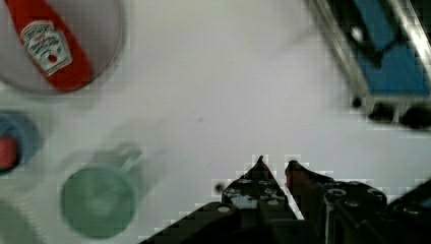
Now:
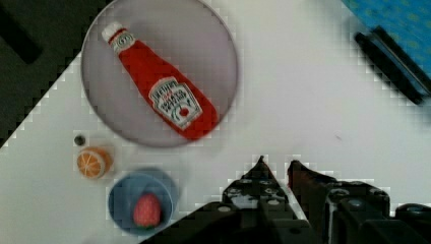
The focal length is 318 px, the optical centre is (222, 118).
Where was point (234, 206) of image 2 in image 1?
on the gripper
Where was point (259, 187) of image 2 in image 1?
on the gripper
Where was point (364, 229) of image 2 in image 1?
on the gripper
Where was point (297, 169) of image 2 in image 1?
on the gripper
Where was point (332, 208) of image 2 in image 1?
on the gripper
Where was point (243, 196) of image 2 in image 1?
on the gripper
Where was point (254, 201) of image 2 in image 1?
on the gripper
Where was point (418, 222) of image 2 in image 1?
on the gripper
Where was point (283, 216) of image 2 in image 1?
on the gripper
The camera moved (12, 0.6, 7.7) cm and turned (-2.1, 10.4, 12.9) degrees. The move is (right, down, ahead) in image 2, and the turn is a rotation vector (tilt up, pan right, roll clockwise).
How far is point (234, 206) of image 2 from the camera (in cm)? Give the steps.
In image 1: it moves with the camera, so can't triangulate
Depth ~ 11.2 cm
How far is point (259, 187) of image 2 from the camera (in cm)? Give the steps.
In image 1: it moves with the camera, so can't triangulate
Depth ~ 13.0 cm
